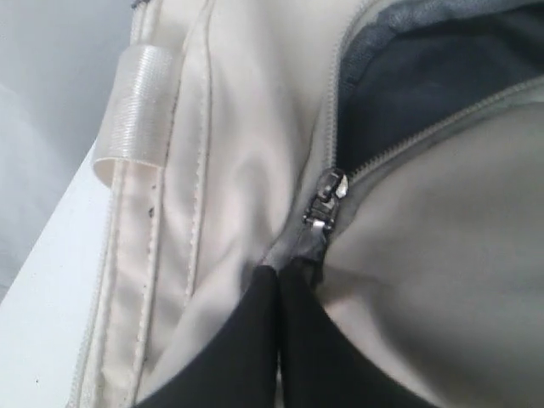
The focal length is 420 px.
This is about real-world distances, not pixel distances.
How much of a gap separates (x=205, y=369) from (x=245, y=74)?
0.089 m

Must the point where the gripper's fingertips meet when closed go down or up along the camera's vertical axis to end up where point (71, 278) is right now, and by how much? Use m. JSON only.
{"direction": "down", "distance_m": 0.040}

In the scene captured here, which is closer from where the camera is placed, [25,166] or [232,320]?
[232,320]

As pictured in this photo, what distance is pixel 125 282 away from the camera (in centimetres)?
12.1

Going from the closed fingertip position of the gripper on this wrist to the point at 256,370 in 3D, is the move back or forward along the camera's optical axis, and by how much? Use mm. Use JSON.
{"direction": "back", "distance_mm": 50}

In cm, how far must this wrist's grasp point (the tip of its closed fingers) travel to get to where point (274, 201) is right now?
2.8

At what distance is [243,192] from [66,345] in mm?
245

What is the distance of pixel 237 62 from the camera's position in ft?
0.430

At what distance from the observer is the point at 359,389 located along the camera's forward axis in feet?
0.207

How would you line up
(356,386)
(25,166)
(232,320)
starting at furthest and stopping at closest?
1. (25,166)
2. (232,320)
3. (356,386)

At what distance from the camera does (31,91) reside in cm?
40.9

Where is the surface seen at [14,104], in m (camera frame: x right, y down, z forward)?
(-0.241, -0.076, 0.399)

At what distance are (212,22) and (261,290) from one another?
0.084m

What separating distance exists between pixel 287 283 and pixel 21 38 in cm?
40.7

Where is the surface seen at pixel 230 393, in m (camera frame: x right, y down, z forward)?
(-0.006, 0.031, 0.062)

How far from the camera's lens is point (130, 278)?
0.398ft

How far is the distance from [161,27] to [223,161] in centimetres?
4.8

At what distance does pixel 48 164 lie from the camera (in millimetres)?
437

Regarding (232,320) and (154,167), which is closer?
(232,320)

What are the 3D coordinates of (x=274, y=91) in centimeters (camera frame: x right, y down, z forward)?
(0.1, -2.9, 13.1)

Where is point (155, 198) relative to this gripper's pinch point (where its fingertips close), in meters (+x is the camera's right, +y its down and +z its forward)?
(-0.035, -0.028, 0.003)

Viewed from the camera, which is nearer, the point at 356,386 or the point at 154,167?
the point at 356,386

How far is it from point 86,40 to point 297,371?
464mm

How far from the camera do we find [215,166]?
0.128 metres

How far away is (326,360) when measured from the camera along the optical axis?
7.2cm

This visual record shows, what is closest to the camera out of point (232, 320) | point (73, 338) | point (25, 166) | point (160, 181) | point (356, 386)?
point (356, 386)

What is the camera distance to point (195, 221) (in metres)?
0.124
